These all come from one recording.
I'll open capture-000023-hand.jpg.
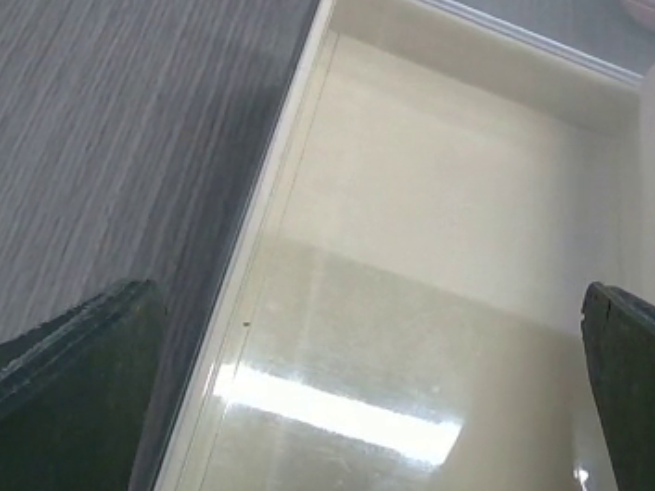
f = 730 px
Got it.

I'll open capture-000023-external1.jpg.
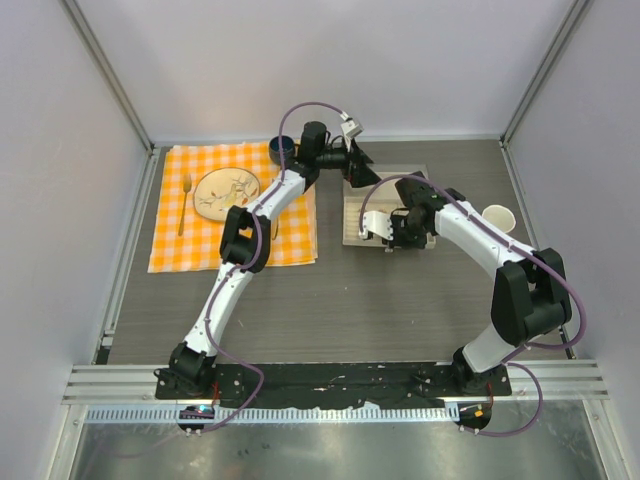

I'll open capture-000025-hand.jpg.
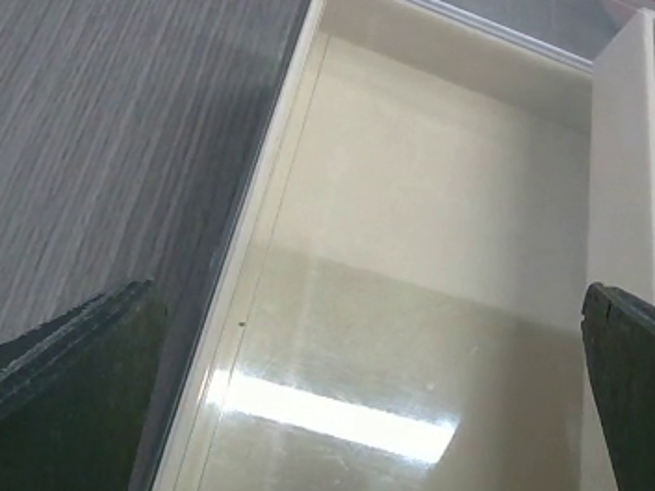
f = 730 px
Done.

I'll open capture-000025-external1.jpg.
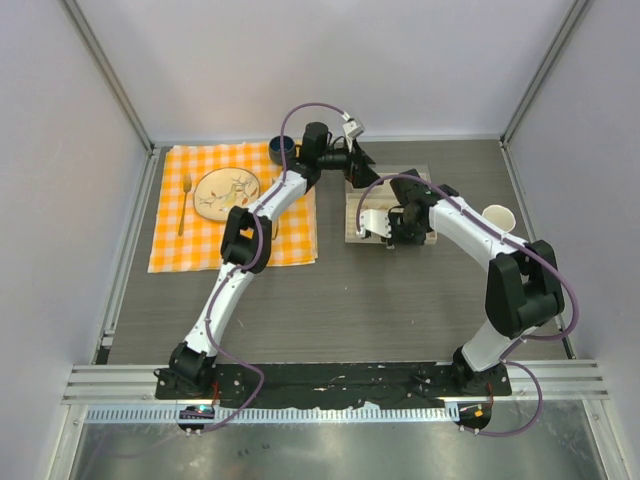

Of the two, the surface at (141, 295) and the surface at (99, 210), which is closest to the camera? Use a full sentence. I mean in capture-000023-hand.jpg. Between the surface at (141, 295) and the surface at (99, 210), the lens is nearest to the surface at (141, 295).
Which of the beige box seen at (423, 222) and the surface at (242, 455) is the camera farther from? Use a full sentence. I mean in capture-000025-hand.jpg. Between the surface at (242, 455) and the beige box seen at (423, 222), the one that lies farther from the camera is the beige box seen at (423, 222).
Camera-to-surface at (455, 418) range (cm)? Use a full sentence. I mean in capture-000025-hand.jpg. As far as I can tell, the surface at (455, 418) is 21.0 cm from the camera.
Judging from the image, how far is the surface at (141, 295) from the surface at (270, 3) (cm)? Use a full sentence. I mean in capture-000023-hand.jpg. The distance of the surface at (141, 295) from the surface at (270, 3) is about 21.8 cm.
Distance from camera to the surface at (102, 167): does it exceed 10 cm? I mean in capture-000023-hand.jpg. yep
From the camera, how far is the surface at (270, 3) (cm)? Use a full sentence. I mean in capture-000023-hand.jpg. Along the camera's viewing axis, the surface at (270, 3) is 32.4 cm out.
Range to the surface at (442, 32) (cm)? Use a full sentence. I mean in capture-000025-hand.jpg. The estimated depth of the surface at (442, 32) from the camera is 23.7 cm.
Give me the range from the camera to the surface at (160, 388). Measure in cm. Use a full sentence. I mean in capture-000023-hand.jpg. As far as I can tell, the surface at (160, 388) is 23.3 cm from the camera.
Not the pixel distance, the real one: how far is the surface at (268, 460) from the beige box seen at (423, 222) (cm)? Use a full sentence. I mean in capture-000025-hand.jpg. The vector from the surface at (268, 460) to the beige box seen at (423, 222) has a length of 9.2 cm.
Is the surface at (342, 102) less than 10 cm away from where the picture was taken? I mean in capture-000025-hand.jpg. nope
